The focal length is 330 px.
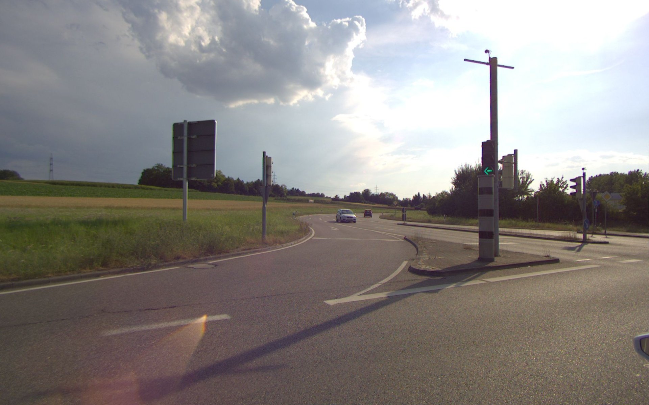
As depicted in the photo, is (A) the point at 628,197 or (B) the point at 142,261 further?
(A) the point at 628,197

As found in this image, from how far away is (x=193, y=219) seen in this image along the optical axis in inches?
573

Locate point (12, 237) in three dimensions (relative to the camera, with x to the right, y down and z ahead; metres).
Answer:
(-8.10, 0.81, 8.57)

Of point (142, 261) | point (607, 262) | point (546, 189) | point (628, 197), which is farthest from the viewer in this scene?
point (546, 189)

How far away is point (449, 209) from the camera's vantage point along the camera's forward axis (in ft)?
190

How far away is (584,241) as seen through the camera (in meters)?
16.4

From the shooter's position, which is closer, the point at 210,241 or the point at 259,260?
the point at 259,260

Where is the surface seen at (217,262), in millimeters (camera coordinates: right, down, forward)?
(-2854, 1442, 8671)

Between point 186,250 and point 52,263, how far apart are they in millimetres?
2850

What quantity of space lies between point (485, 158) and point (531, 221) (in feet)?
96.1

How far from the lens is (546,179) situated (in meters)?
44.1

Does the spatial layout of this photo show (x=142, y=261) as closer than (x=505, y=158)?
Yes

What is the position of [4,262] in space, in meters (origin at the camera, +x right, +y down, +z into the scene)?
(-6.00, 1.03, 6.19)

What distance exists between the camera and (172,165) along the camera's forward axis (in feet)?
49.3

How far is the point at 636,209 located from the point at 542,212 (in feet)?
28.7

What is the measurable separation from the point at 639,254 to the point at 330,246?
10.8m

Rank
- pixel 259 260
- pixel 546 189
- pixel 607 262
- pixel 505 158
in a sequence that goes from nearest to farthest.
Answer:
1. pixel 259 260
2. pixel 607 262
3. pixel 505 158
4. pixel 546 189

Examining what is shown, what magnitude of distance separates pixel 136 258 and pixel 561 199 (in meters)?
46.0

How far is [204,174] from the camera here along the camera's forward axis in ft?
47.9

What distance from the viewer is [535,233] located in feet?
65.0

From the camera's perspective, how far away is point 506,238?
1704cm

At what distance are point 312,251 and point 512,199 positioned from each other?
1685 inches

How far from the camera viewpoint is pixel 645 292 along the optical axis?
6.27 m
